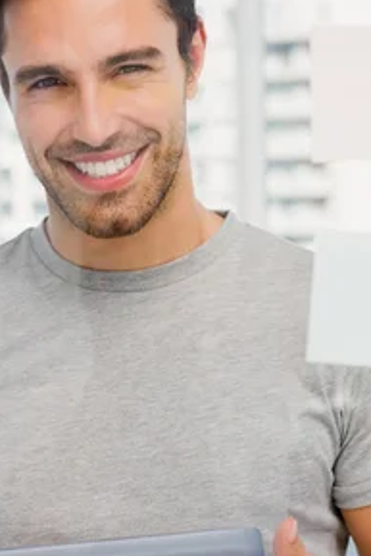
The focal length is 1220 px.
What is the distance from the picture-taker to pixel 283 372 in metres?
0.85

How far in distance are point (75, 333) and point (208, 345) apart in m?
0.09

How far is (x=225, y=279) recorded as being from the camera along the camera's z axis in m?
0.85

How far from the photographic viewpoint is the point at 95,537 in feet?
2.74

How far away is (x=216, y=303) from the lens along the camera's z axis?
33.4 inches

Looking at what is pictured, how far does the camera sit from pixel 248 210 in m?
0.89

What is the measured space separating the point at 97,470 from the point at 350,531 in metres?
0.19

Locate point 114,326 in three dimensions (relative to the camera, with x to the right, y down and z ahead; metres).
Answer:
(-0.05, 0.03, 0.85)

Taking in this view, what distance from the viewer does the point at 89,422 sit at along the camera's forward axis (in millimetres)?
840

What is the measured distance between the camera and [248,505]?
847 mm

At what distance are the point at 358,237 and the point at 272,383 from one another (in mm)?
121

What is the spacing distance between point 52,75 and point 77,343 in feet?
0.62

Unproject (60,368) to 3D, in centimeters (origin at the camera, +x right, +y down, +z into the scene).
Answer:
(-9, 6, 85)

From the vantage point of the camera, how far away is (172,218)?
858 mm

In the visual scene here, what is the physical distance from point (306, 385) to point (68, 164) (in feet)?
0.74

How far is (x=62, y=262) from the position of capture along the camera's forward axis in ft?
2.84

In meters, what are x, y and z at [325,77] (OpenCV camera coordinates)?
(0.10, -0.14, 0.87)

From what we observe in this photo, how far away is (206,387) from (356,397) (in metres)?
0.11
